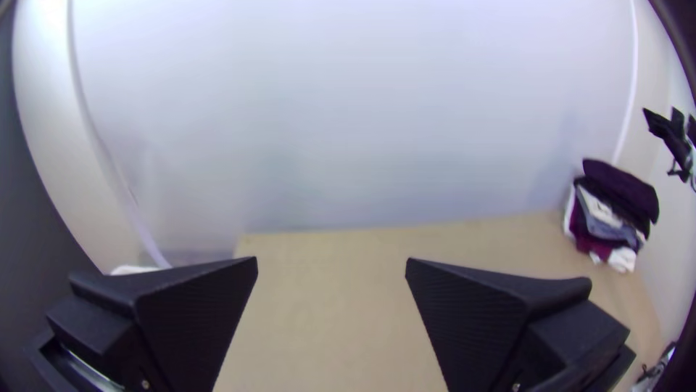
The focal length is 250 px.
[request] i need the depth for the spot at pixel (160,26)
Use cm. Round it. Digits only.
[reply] 34
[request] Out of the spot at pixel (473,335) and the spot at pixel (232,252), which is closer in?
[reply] spot at pixel (473,335)
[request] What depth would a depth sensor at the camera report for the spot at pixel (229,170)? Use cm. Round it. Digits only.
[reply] 57
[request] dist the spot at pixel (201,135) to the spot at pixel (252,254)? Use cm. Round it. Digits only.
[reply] 30
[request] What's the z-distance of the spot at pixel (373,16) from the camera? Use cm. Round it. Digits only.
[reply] 38
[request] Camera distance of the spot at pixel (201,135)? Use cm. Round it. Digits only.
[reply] 51
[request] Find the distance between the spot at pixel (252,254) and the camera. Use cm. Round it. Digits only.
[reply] 56
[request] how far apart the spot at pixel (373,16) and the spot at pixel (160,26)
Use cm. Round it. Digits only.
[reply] 45
